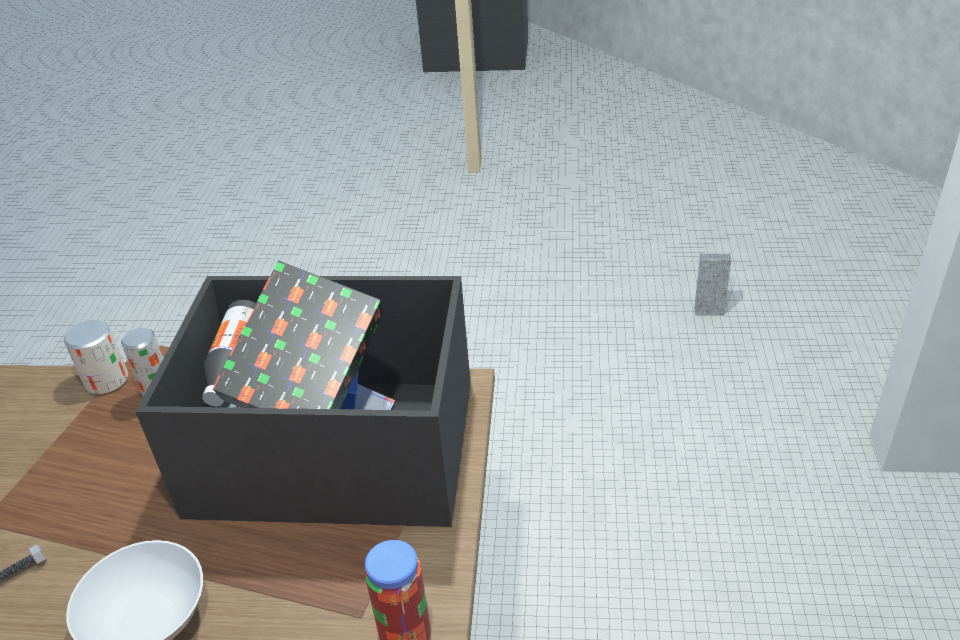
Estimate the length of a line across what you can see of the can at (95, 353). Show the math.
Real size ≈ 12.7 cm
Opposite edges: (81, 322), (112, 391)
Apparent size = sqrt((112 - 81)^2 + (391 - 322)^2) = 76 px
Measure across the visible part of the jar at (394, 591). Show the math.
Real size ≈ 6.4 cm
Opposite edges: (369, 596), (423, 587)
Apparent size = sqrt((423 - 369)^2 + (596 - 587)^2) = 55 px
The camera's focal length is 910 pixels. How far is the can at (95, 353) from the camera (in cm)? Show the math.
Depth = focal length * real size / apparent size = 910 * 12.7 / 76 = 152.1 cm
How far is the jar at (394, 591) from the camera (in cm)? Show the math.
Depth = focal length * real size / apparent size = 910 * 6.4 / 55 = 105.9 cm
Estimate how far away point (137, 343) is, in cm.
144.0
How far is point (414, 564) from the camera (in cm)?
106.3
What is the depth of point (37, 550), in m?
1.271
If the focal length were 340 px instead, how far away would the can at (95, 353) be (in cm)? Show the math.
Depth = focal length * real size / apparent size = 340 * 12.7 / 76 = 56.8 cm
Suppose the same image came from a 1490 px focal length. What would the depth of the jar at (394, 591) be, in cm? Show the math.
Depth = focal length * real size / apparent size = 1490 * 6.4 / 55 = 173.4 cm
